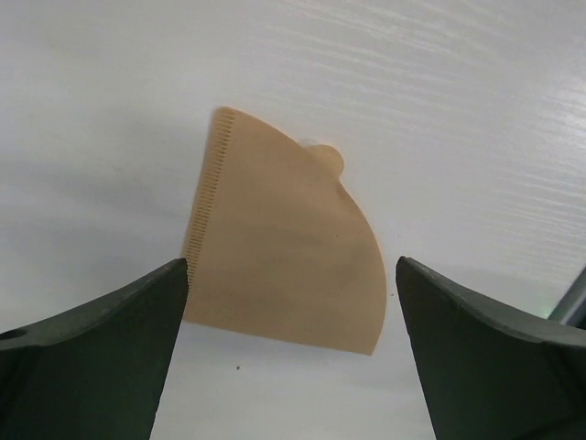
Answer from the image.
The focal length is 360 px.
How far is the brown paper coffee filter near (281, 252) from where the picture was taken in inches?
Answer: 6.9 inches.
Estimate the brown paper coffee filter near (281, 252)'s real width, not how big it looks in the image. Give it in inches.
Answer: 3.6 inches.
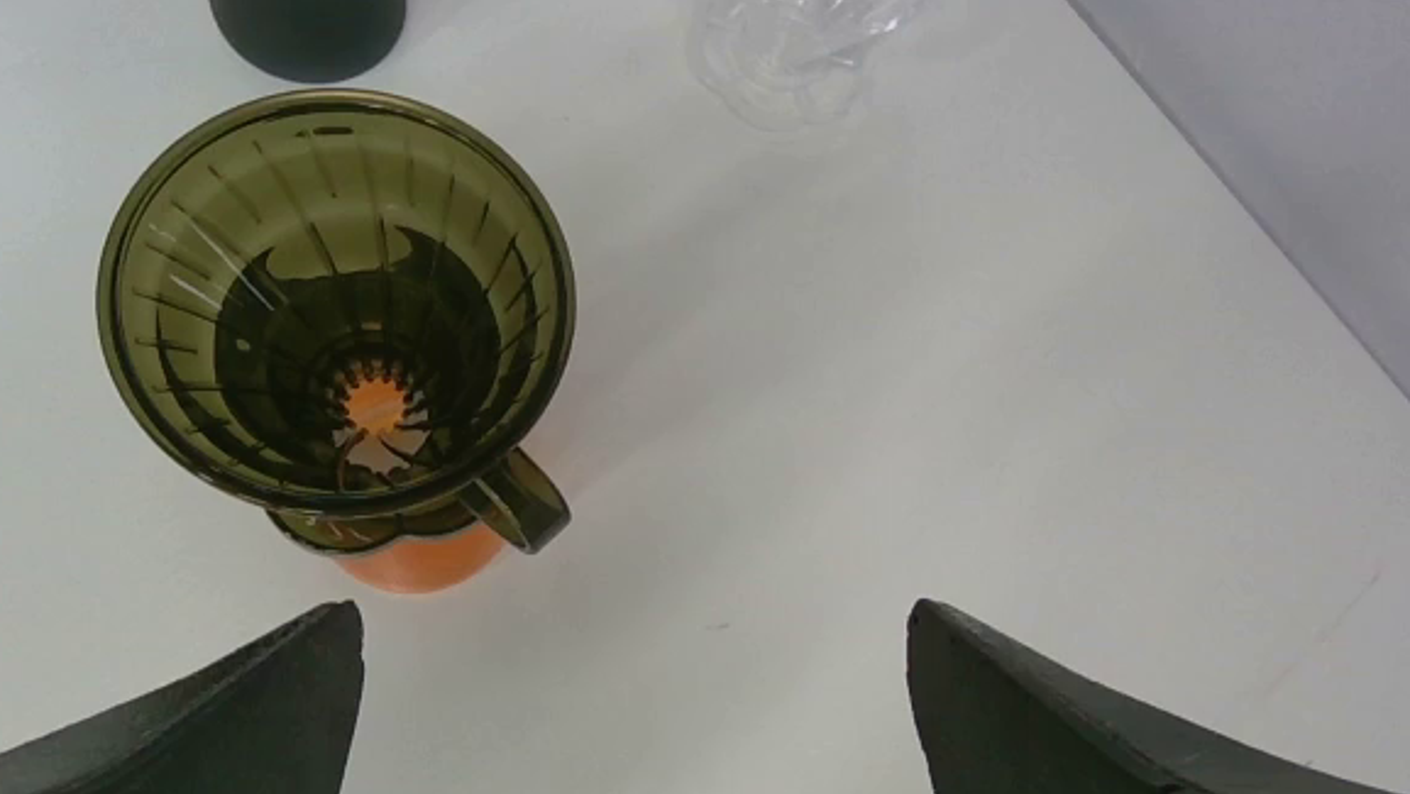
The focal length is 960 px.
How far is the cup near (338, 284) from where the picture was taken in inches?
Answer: 10.5 inches.
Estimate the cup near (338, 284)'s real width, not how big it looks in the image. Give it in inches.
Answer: 4.0 inches.
